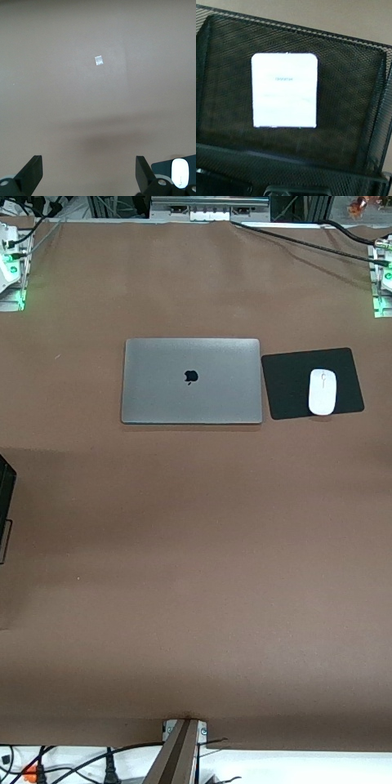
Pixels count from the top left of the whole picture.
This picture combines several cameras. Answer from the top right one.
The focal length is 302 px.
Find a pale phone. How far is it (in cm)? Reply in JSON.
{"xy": [284, 89], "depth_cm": 33.7}
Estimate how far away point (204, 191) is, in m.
0.32
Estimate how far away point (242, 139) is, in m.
0.44
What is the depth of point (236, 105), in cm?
42.7
